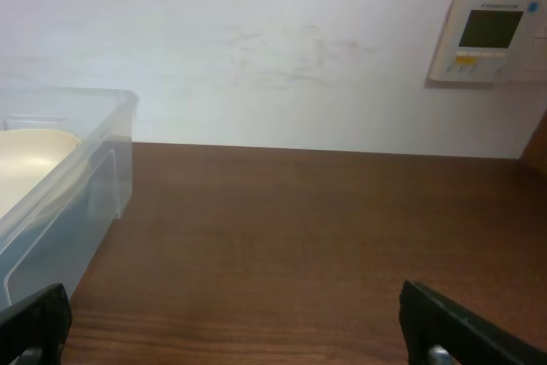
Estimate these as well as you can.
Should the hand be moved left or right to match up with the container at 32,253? Left
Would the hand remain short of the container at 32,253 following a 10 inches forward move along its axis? No
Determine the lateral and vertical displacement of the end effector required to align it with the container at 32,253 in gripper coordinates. 5.2 inches to the left, 2.5 inches down
